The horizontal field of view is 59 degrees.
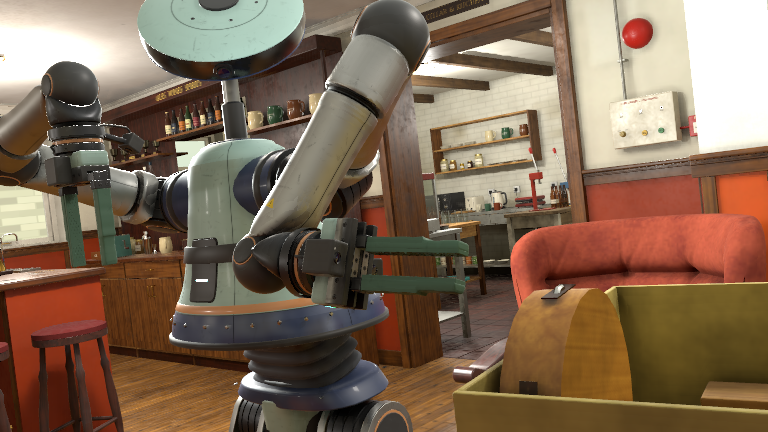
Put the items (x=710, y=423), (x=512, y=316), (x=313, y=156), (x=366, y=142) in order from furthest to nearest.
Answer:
(x=512, y=316)
(x=366, y=142)
(x=313, y=156)
(x=710, y=423)

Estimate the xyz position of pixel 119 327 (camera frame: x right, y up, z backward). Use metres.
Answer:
(-2.413, -1.017, -6.227)

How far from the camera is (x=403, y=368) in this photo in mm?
4621

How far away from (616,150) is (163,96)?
3.918 meters

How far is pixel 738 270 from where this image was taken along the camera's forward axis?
2015 millimetres

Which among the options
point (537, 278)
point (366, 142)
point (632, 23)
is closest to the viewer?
point (366, 142)

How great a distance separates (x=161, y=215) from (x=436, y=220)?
400.6 cm

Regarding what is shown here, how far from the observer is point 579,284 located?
256.6cm

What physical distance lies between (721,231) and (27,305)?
3.210 metres

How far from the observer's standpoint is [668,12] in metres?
3.309

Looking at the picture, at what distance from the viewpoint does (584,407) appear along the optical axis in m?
0.385

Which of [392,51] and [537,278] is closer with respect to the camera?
[392,51]

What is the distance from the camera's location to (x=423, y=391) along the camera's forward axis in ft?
13.214

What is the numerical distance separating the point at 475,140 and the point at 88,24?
5.609 m

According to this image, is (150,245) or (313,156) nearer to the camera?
(313,156)

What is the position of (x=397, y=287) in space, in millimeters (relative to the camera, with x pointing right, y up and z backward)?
(12, -62, -593)

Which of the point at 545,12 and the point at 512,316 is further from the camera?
the point at 512,316

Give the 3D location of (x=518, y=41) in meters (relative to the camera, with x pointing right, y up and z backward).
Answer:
(1.281, 1.661, -6.498)

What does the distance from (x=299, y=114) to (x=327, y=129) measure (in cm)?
430.7

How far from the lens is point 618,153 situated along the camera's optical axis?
11.615 feet

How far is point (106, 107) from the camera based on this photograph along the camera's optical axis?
6.989 metres

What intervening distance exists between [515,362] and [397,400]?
3581 mm

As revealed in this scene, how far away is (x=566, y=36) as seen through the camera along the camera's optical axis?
362.8 cm
